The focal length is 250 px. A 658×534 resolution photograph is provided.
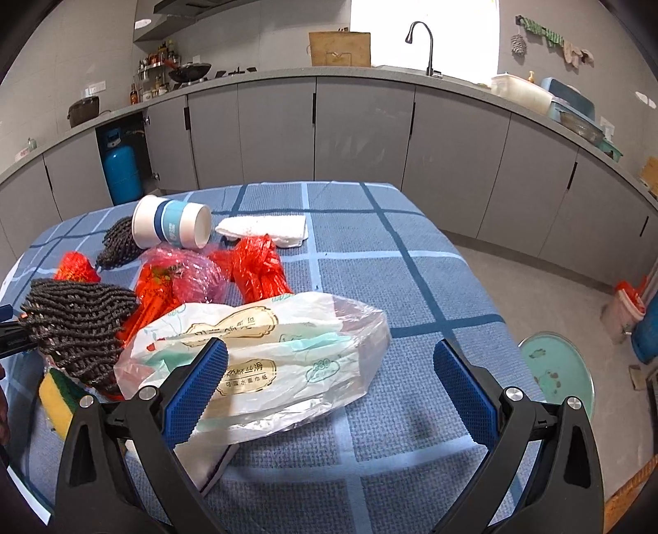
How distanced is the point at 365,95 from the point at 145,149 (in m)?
1.665

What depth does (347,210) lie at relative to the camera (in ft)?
1.201

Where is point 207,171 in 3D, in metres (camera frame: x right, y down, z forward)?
(-0.765, -0.613, 1.375)

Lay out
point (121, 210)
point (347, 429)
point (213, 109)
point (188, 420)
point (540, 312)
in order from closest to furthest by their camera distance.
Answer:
1. point (188, 420)
2. point (347, 429)
3. point (121, 210)
4. point (540, 312)
5. point (213, 109)

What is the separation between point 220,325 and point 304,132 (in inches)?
46.08

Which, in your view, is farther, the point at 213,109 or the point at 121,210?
the point at 213,109

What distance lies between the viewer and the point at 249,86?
3.207 ft

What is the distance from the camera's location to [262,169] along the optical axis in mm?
1268

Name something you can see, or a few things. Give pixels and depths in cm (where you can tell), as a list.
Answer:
- paper cup (173, 228): 24.2 cm
- red plastic bags (255, 267): 21.2 cm
- black mesh net (78, 321)
- folded white napkin (267, 230)
- tissue pack (263, 362): 12.6 cm
- checked tablecloth (411, 263): 27.6 cm

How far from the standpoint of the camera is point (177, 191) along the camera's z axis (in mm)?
1548

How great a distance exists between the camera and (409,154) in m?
1.000

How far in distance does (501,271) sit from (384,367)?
1208 millimetres

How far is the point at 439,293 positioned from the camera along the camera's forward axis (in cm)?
24.1

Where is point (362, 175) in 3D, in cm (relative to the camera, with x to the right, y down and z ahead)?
(15.3, -44.6, 113.4)

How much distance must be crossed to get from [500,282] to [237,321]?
4.011 feet

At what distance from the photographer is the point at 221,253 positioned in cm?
24.2

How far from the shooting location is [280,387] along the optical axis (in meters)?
0.117
